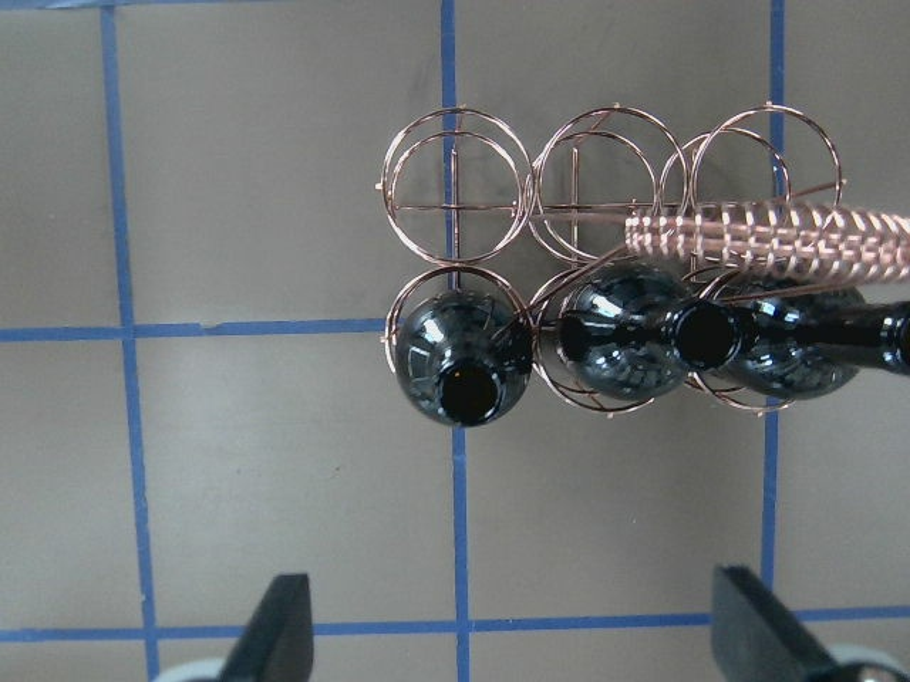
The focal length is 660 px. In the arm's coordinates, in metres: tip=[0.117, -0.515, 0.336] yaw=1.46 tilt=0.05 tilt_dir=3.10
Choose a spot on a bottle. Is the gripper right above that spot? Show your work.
Bottle: at (462, 348)
Where the gripper would land: (477, 398)
Offset right in the image: about -0.010 m
Offset up in the image: about 0.052 m
Image right, in the arm's axes = (cos(yaw), sin(yaw)) = (cos(1.46), sin(1.46)) = (0.111, 0.994)
Image up, in the arm's axes = (-sin(yaw), cos(yaw)) = (-0.994, 0.111)
Move = offset right * image right + offset up * image up = -0.010 * (0.111, 0.994) + 0.052 * (-0.994, 0.111) = (-0.053, -0.004) m
Target = tip + move = (0.117, -0.515) + (-0.053, -0.004) = (0.064, -0.519) m
Distance to move = sqrt((-0.053)^2 + (-0.004)^2) = 0.053 m
Lined up (within 0.02 m)? 0.053 >= 0.02, so no
